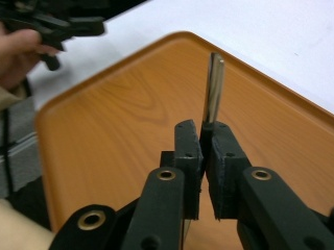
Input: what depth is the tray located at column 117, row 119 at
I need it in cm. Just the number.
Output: 29.0
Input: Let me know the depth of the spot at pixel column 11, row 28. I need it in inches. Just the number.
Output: 12.2
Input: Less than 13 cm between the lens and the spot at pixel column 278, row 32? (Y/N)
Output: N
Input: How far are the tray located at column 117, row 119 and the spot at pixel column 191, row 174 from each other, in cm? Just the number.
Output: 22.4
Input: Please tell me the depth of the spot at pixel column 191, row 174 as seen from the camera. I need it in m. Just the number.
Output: 0.078
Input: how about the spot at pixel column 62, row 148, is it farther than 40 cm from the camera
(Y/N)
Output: N
